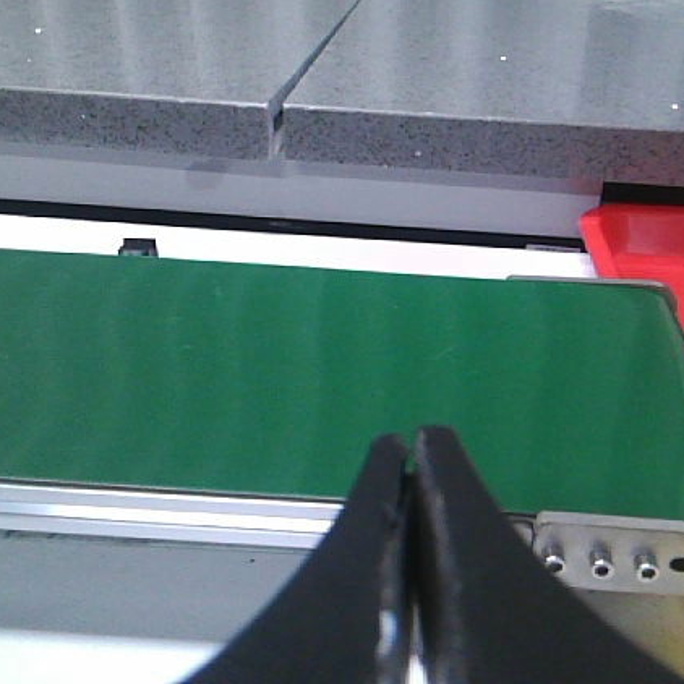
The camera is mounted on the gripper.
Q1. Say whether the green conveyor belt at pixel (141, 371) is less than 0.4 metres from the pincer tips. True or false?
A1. True.

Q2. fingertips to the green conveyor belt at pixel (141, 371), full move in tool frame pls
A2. Left: 0.105 metres / down: 0.070 metres / forward: 0.175 metres.

